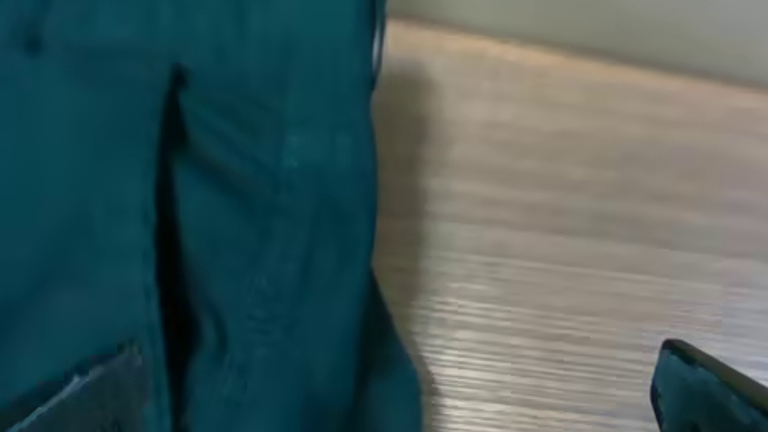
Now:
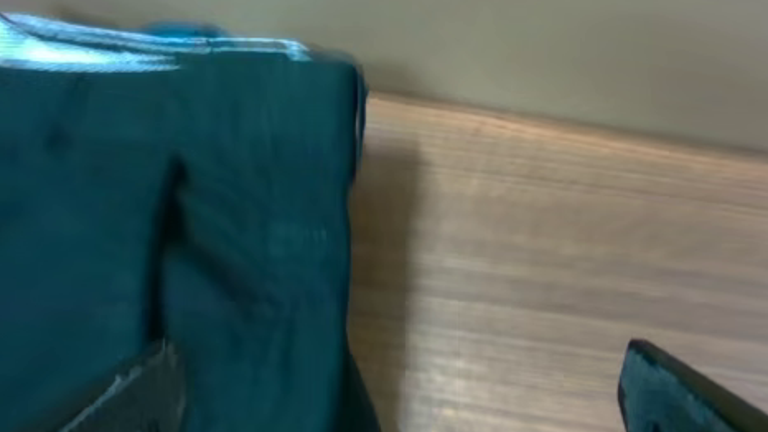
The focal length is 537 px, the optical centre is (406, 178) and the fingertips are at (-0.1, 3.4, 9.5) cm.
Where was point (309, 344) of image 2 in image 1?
[337, 261]
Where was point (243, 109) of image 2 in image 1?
[247, 9]
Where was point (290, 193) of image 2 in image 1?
[307, 100]
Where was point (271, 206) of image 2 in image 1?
[285, 114]
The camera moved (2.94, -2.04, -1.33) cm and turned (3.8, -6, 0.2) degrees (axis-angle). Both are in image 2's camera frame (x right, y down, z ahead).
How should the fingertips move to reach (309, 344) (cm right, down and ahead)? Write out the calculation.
Match in image 1: (337, 261)
Lens distortion: small
Corrected for the turn = (337, 261) rotated by (-3.8, 6, -0.2) degrees = (393, 297)
Shift in x = 393 − 309 = 84 px
Pixels from centre = 393 − 406 = -13 px
Depth = (focal length × move right − pixels from centre × move ahead) ÷ shift = (537 × 2.94 − (-13) × (-1.33)) ÷ 84 = (1578.78 − 17.29) ÷ 84 = 1561.49 ÷ 84 = 18.6 cm
Right of the camera = (x − centre x) × depth ÷ focal length = (309 − 406) × 18.6 ÷ 537 = -3.4 cm
Down from the camera = (y − centre y) × depth ÷ focal length = (344 − 178) × 18.6 ÷ 537 = 5.7 cm
From the fingertips = (right, down, depth) − fingertips = (-3.4, 5.7, 18.6) − (-0.1, 3.4, 9.5) = (-3.3, 2.3, 9.1) cm
Between the fingers? no
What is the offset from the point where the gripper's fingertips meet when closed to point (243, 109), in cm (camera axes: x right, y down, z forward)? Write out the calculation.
Match in image 1: (247, 9)
Lens distortion: small
Corrected for the turn = (247, 9) rotated by (-3.8, 6, -0.2) degrees = (308, 51)
Shift in x = 308 − 243 = 65 px
Pixels from centre = 308 − 406 = -98 px
Depth = (focal length × move right − pixels from centre × move ahead) ÷ shift = (537 × 2.94 − (-98) × (-1.33)) ÷ 65 = (1578.78 − 130.34) ÷ 65 = 1448.44 ÷ 65 = 22.3 cm
Right of the camera = (x − centre x) × depth ÷ focal length = (243 − 406) × 22.3 ÷ 537 = -6.8 cm
Down from the camera = (y − centre y) × depth ÷ focal length = (109 − 178) × 22.3 ÷ 537 = -2.9 cm
From the fingertips = (right, down, depth) − fingertips = (-6.8, -2.9, 22.3) − (-0.1, 3.4, 9.5) = (-6.7, -6.3, 12.8) cm
Between the fingers? no
